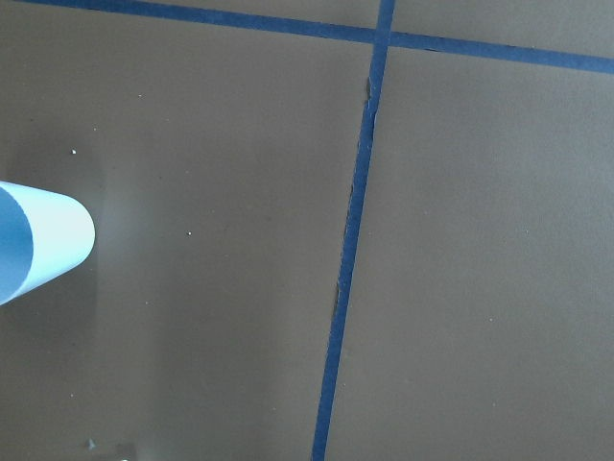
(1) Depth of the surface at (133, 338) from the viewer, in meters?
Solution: 0.340 meters.
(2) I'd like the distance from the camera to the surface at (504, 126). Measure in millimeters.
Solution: 313 millimeters.
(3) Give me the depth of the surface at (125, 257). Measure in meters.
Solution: 0.336 meters.
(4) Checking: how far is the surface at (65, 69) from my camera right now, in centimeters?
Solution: 32.8 centimeters.
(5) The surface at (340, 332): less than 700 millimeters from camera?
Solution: Yes.
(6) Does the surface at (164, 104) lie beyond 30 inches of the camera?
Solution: No.
